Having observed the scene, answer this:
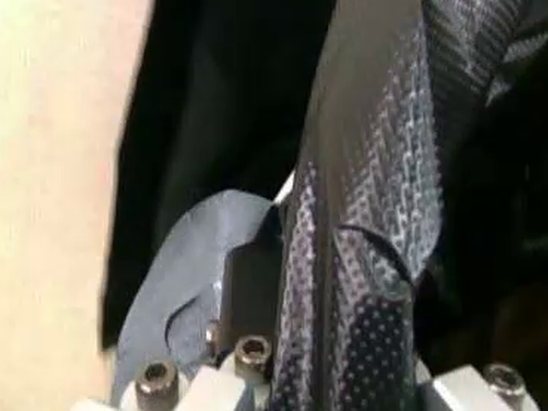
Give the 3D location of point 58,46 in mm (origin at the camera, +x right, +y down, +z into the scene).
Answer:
(-123, -68, 272)

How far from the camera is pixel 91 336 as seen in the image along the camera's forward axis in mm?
382

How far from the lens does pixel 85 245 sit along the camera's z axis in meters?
0.339

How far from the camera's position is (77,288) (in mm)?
356

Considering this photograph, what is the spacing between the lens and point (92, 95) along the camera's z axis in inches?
11.40

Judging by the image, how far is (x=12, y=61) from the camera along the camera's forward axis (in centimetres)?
27.1

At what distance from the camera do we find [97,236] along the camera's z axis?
0.337m

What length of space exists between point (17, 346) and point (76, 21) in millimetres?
215

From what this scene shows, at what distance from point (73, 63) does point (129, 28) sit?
0.121 feet

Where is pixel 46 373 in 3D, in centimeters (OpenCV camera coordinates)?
(-19.2, 10.6, 39.2)

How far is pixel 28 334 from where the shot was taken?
36.8 centimetres

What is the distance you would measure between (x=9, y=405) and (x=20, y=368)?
0.135ft

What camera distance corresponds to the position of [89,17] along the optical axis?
268 mm

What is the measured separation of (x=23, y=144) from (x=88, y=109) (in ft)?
0.150
